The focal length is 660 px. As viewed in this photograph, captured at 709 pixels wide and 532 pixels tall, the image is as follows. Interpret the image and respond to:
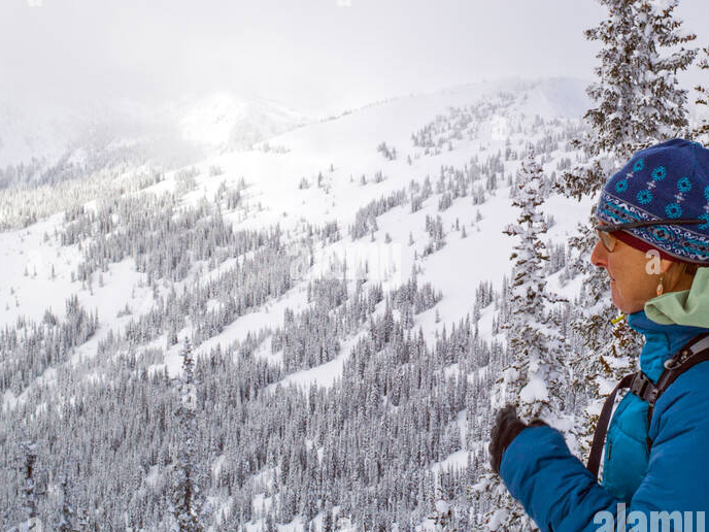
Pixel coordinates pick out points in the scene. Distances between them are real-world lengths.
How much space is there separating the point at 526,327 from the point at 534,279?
1270 millimetres

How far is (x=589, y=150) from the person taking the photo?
13747 mm

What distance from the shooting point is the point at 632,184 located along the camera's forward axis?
2.35 metres

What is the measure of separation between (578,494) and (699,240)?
943mm

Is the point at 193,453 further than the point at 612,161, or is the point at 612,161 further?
the point at 193,453

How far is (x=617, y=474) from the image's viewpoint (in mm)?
2266

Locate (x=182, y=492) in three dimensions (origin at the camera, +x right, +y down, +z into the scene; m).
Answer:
(-6.90, 9.14, 26.08)

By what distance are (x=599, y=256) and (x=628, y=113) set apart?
11861mm

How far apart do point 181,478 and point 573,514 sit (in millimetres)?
26045

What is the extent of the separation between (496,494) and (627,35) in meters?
10.9

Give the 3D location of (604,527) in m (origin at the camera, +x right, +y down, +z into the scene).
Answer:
(0.72, 0.76, 1.87)

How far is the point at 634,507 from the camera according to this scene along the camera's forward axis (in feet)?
5.86

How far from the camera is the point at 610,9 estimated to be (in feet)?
44.8

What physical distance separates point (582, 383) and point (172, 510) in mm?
19188

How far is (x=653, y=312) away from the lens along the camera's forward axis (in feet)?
7.08

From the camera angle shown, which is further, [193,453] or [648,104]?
[193,453]

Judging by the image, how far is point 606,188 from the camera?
2367 mm

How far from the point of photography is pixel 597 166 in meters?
13.2

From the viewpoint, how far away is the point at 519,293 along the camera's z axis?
15.9m

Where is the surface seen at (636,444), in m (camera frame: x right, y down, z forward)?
(0.95, 0.60, 2.21)
